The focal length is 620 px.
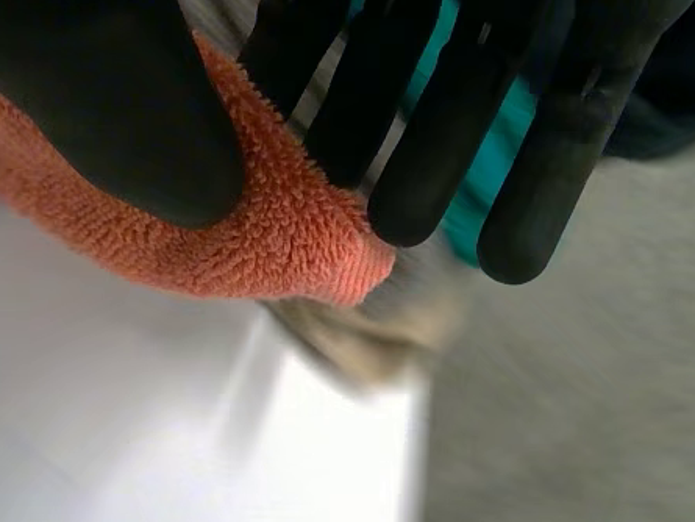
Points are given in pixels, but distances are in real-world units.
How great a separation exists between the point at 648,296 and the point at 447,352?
0.254 metres

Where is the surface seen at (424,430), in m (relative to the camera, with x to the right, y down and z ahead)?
(0.114, 0.254, 0.927)

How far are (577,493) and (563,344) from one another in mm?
302

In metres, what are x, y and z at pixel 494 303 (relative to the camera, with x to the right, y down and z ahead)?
(0.182, 0.054, 0.772)

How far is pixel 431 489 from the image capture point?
1.004 metres

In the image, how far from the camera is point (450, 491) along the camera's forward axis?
99.7cm

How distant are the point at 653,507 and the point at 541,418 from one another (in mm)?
249

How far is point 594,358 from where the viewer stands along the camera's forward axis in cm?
79.3

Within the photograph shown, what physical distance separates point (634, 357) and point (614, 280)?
123 millimetres

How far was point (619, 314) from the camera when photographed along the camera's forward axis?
29.52 inches

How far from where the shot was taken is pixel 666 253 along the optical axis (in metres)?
0.694

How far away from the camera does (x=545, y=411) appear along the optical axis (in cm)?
85.9

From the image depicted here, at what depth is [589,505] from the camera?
955 millimetres

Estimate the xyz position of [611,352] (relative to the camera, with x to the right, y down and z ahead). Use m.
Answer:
(0.331, 0.115, 0.782)

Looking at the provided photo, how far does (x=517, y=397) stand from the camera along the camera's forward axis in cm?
85.4

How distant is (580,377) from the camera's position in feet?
2.669
